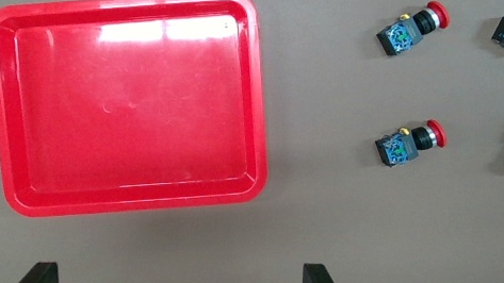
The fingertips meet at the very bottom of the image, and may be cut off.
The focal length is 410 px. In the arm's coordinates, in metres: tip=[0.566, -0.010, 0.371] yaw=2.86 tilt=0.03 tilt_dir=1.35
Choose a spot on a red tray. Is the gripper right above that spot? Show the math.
Red tray: pixel (125, 101)
Spot straight below the gripper: (199, 129)
Gap right in the image ≈ -0.097 m
Gap up in the image ≈ 0.039 m
Image right, in the arm's axes = (cos(yaw), sin(yaw)) = (cos(2.86), sin(2.86)) = (-0.961, 0.278)
Image up, in the arm's axes = (-sin(yaw), cos(yaw)) = (-0.278, -0.961)
Move = gap right * image right + gap up * image up = -0.097 * (-0.961, 0.278) + 0.039 * (-0.278, -0.961) = (0.082, -0.064) m
Target = tip + move = (0.566, -0.010) + (0.082, -0.064) = (0.648, -0.074) m
Length of the move = sqrt(0.082^2 + (-0.064)^2) = 0.104 m
Lined up (within 0.02 m)? 0.104 >= 0.02, so no
